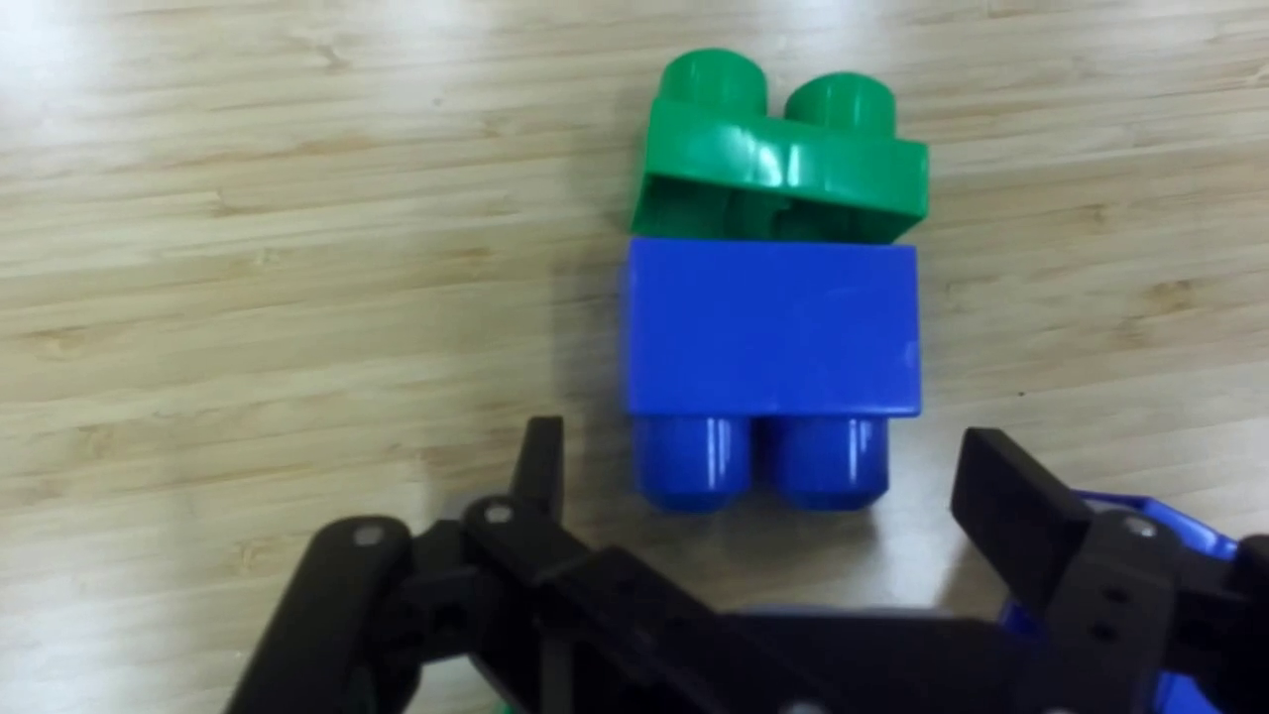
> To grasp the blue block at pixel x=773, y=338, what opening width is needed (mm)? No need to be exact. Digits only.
63
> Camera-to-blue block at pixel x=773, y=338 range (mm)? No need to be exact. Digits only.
152
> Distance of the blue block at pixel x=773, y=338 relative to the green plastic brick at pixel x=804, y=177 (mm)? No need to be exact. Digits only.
35
